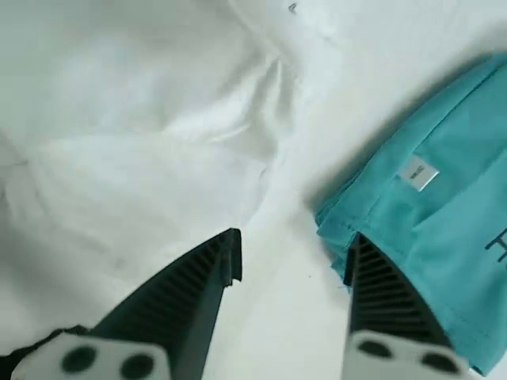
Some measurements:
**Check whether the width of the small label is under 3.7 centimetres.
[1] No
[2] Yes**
[2]

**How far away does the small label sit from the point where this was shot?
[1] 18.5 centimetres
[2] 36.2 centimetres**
[1]

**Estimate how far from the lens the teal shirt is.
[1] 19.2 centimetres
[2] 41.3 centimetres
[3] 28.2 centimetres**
[1]

